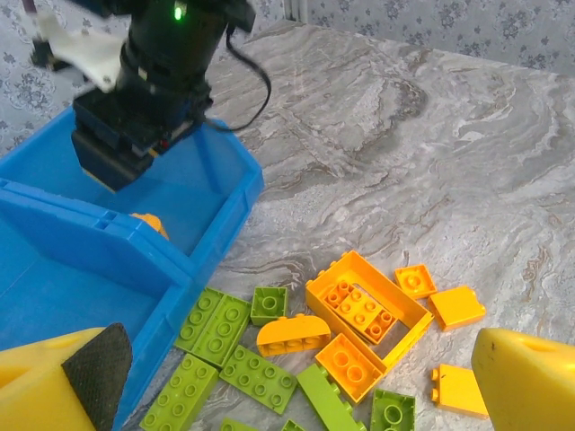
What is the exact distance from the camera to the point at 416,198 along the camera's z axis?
0.428 m

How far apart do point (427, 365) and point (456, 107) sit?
40.4 cm

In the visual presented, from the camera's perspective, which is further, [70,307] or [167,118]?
[70,307]

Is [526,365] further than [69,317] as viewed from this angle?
No

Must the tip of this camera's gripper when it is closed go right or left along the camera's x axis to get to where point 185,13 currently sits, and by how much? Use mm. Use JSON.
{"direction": "left", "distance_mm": 65}

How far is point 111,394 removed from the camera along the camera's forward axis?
0.087 meters

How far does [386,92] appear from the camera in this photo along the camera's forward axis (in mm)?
582

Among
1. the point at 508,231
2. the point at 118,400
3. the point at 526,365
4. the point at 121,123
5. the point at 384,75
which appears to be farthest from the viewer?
the point at 384,75

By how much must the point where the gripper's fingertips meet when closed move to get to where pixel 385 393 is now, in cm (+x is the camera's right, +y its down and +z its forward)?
(7.2, 10.4, 18.1)

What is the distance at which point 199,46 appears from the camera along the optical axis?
0.756 feet

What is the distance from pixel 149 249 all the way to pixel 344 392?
19.6 centimetres

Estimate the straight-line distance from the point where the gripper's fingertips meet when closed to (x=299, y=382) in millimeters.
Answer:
206

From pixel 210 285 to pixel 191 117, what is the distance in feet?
0.571

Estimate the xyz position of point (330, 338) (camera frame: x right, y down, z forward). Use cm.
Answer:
(3.4, 10.8, 31.0)

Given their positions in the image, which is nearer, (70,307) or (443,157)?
(70,307)

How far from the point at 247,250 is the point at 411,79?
1.389 feet

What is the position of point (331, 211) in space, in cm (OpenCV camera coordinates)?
(4.7, -0.6, 42.7)

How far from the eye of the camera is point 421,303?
0.340 metres

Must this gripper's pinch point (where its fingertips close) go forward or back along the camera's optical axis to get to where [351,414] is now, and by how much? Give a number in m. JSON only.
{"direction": "forward", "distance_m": 0.170}

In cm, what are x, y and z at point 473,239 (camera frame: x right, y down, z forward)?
(19.9, 2.5, 38.3)

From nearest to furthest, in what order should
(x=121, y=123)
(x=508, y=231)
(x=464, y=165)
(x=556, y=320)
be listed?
(x=121, y=123)
(x=556, y=320)
(x=508, y=231)
(x=464, y=165)

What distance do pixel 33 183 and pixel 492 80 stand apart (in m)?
0.675

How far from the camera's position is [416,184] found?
1.451 ft

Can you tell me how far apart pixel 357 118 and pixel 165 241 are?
36.0 centimetres

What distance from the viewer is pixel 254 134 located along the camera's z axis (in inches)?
21.18

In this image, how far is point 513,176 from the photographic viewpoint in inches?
17.19

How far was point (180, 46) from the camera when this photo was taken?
226 millimetres
